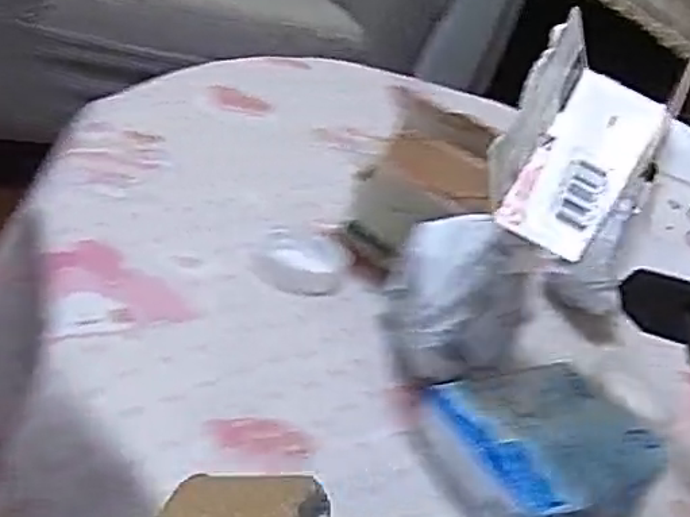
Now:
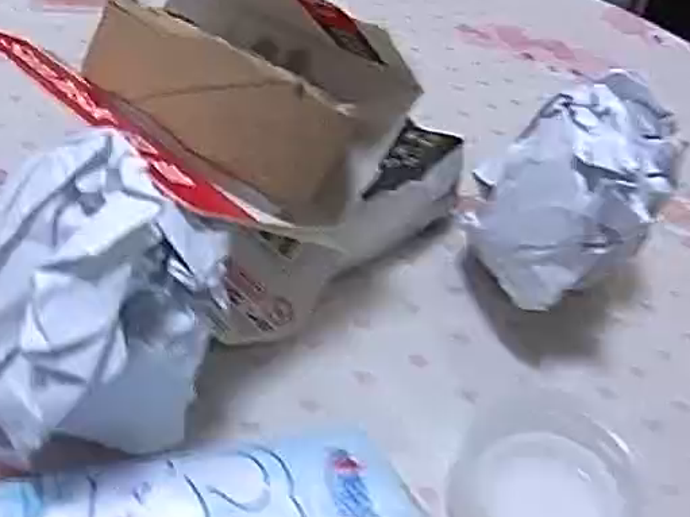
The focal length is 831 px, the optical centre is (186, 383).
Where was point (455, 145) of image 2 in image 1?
hidden
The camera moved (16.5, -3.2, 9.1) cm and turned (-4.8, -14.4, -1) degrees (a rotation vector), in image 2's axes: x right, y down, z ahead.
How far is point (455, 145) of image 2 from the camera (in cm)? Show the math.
In image 1: hidden, so can't triangulate
Depth ≈ 18.3 cm
